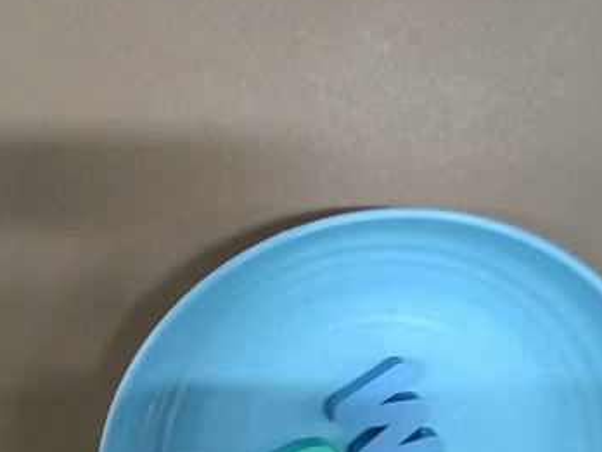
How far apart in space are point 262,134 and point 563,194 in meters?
0.10

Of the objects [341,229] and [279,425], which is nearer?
[341,229]

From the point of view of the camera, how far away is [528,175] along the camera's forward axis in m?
0.23

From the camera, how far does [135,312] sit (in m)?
0.23

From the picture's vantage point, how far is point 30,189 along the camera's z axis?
0.724ft

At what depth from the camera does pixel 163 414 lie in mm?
223

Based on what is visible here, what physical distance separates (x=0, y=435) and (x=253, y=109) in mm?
147

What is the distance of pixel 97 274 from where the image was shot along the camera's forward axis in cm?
22.6

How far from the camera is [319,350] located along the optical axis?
0.758 ft

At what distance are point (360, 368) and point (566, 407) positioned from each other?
2.96 inches

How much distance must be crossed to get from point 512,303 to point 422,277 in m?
0.03

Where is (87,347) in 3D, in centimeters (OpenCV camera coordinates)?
(-7.5, 4.3, 22.8)

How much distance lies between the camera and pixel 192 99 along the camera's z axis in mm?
222

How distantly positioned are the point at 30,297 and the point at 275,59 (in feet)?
0.38

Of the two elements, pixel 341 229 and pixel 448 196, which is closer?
pixel 341 229

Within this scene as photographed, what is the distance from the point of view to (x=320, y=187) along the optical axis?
229mm

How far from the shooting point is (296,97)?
225 millimetres

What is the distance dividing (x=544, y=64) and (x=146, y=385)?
0.17 m

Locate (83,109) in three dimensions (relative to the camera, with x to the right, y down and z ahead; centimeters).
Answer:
(-7.2, -3.8, 21.9)

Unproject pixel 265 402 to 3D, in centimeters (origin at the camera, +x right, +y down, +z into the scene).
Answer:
(-1.3, 6.2, 23.2)
